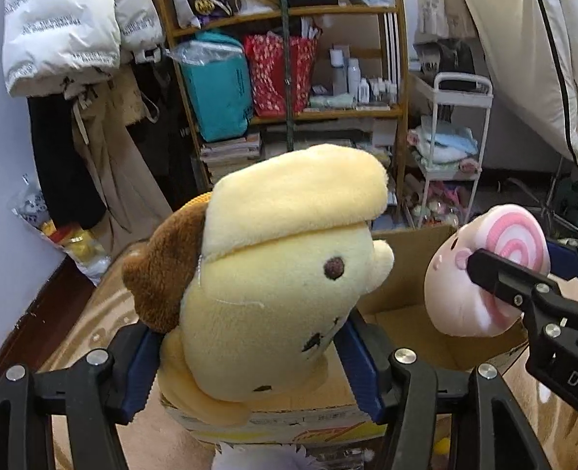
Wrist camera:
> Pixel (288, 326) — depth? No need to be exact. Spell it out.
Eight centimetres.
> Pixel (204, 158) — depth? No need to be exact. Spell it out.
Ninety-one centimetres.
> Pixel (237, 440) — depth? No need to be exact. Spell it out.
Eighteen centimetres.
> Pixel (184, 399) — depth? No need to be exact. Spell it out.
Nine centimetres.
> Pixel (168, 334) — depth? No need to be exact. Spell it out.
Nine centimetres.
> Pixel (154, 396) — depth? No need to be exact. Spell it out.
Twenty-five centimetres.
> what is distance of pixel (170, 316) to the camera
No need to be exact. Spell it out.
Eight centimetres.
